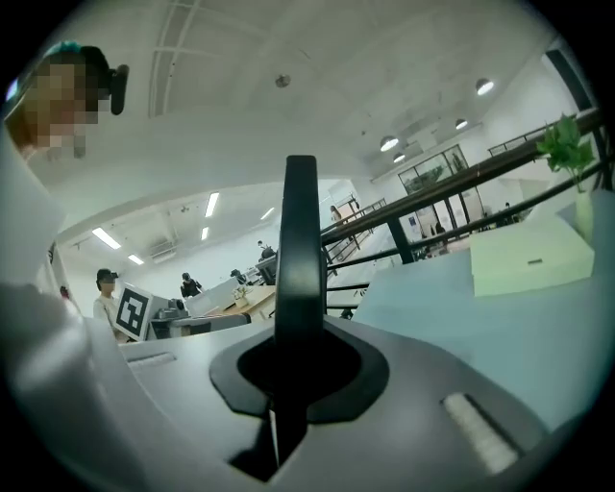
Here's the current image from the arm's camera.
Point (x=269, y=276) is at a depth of 66.2 inches.
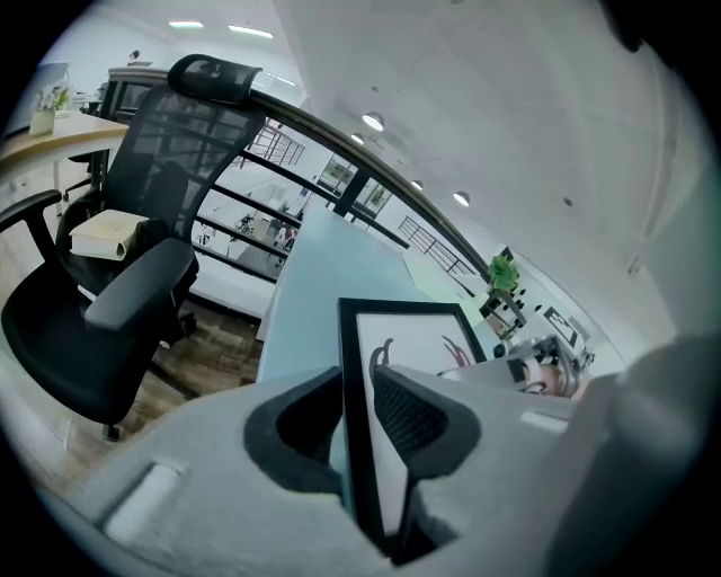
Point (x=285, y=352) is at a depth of 5.0 inches.
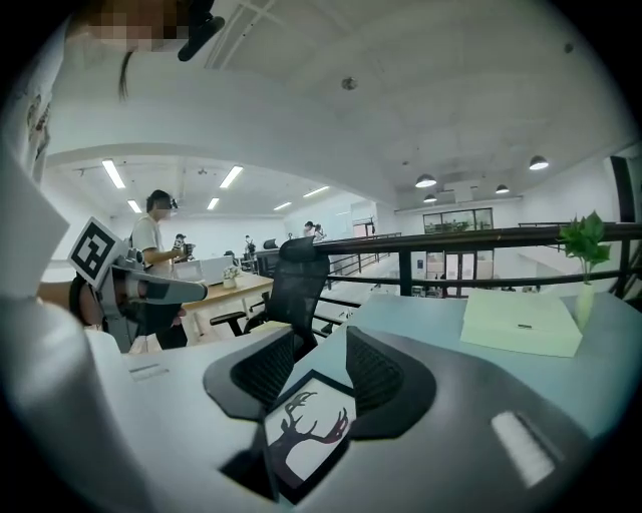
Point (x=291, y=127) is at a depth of 73.7 inches.
